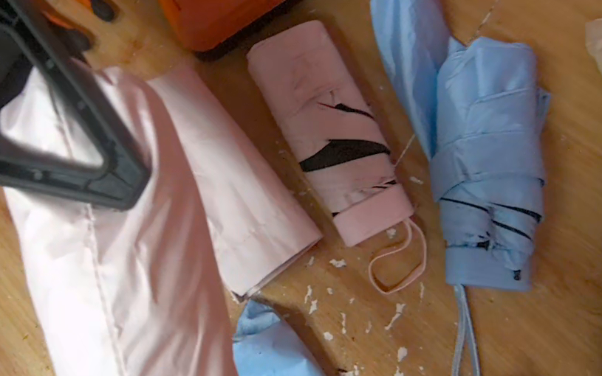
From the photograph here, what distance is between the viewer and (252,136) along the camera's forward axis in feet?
1.335

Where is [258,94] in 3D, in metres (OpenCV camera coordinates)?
(-0.038, -0.074, 0.417)

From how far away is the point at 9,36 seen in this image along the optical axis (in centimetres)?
15.1

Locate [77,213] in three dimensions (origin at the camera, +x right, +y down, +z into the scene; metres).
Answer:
(-0.074, 0.008, 0.157)

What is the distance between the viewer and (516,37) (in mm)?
419

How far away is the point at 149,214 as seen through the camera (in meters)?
0.162

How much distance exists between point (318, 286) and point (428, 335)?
83 millimetres

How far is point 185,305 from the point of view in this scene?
0.163 m

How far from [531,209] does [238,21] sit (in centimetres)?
24.6

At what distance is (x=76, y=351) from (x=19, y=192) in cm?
5.3

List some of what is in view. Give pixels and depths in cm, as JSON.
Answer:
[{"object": "smooth pale pink sleeve", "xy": [142, 318], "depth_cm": 15.3}, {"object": "pink umbrella", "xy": [323, 133], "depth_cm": 36.0}]

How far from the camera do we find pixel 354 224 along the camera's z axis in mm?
356

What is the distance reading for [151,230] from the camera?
161mm

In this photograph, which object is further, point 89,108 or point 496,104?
point 496,104

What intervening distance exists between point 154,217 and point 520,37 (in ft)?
1.183

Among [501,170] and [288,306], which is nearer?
[501,170]

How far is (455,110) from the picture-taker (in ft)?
1.191
